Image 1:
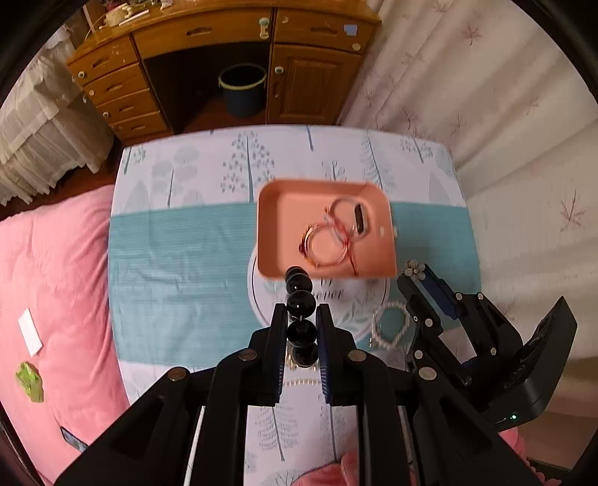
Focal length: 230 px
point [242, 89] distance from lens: 85 centimetres
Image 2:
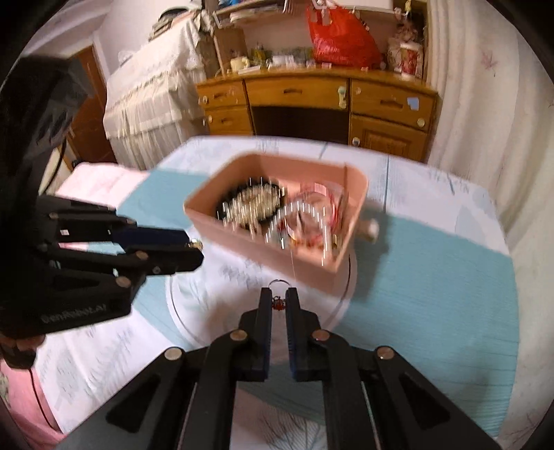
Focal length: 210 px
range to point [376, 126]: 70 centimetres
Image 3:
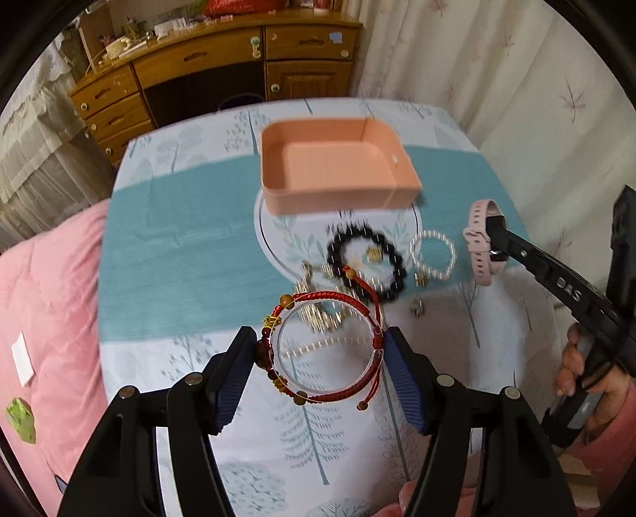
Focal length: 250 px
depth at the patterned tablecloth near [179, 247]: 25 centimetres
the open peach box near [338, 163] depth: 31 centimetres
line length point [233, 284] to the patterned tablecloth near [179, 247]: 9 centimetres
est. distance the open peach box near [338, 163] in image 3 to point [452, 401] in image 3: 31 centimetres
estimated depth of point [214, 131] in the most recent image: 32 centimetres
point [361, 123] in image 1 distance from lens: 78 centimetres
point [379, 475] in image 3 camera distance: 18 centimetres
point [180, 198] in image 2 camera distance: 30 centimetres
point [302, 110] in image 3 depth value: 35 centimetres
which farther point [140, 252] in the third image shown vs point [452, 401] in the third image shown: point [140, 252] in the third image shown
